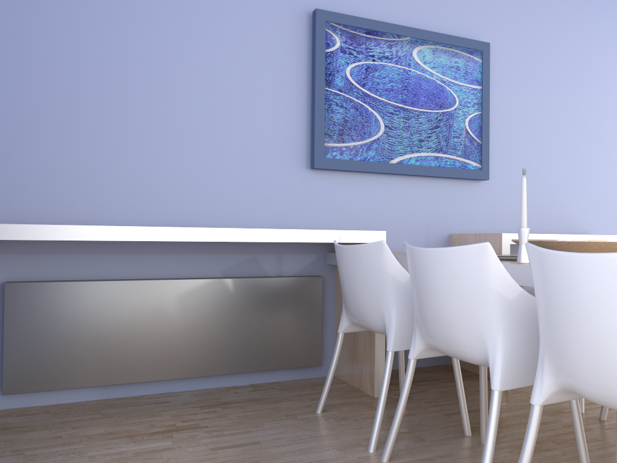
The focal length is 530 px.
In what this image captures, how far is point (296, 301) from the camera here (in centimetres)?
294

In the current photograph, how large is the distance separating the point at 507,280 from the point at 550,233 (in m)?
2.52

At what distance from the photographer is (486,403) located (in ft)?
6.78

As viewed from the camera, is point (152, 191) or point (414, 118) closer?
point (152, 191)

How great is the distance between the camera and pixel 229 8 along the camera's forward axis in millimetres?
2887

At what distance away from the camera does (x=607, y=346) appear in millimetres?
1166

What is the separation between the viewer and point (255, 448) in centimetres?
202

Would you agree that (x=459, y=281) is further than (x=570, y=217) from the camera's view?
No

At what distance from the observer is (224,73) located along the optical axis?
2.87 meters

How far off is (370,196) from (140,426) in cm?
178

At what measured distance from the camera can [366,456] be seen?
196 cm

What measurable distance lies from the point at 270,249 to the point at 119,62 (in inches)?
48.6

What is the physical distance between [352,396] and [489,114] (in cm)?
203

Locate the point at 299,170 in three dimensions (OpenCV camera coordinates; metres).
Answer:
(-0.05, -0.34, 3.04)

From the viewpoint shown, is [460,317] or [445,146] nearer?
[460,317]

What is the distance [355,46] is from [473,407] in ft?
6.76

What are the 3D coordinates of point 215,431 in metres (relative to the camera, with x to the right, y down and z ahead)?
(-0.38, 0.82, 2.19)

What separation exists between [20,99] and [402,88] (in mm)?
2067

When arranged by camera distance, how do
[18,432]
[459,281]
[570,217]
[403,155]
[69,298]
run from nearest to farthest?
[459,281] < [18,432] < [69,298] < [403,155] < [570,217]

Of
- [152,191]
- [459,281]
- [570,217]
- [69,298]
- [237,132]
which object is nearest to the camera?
[459,281]

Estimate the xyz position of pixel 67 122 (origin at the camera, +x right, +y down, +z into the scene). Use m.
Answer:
(-1.16, -0.52, 2.56)

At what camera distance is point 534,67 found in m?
3.75

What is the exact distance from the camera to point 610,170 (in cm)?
405
